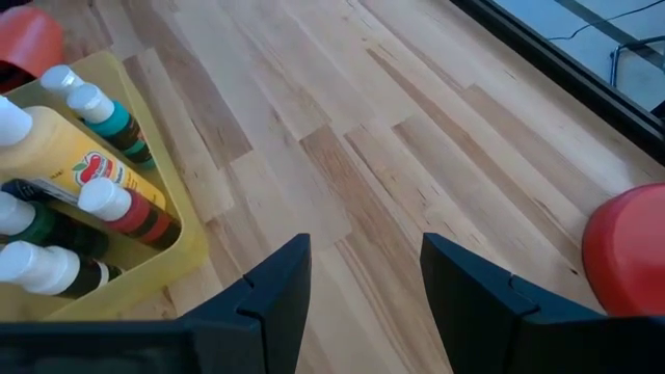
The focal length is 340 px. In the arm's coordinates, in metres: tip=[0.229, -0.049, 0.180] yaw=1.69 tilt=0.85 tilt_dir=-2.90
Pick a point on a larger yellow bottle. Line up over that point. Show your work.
Larger yellow bottle: pixel (57, 156)
Where the gripper would land: (383, 315)
Gap right in the picture ≈ -0.208 m
Gap up in the picture ≈ 0.085 m
Picture right, in the arm's axes = (cos(yaw), sin(yaw)) = (cos(1.69), sin(1.69)) = (-0.119, 0.993)
Picture up, in the arm's axes = (-sin(yaw), cos(yaw)) = (-0.993, -0.119)
Move = gap right * picture right + gap up * picture up = -0.208 * (-0.119, 0.993) + 0.085 * (-0.993, -0.119) = (-0.060, -0.217) m
New position = tip + move = (0.229, -0.049) + (-0.060, -0.217) = (0.169, -0.266) m
Length of the move = sqrt((-0.060)^2 + (-0.217)^2) = 0.225 m
Lined up to begin with (within 0.02 m)? 0.225 >= 0.02, so no
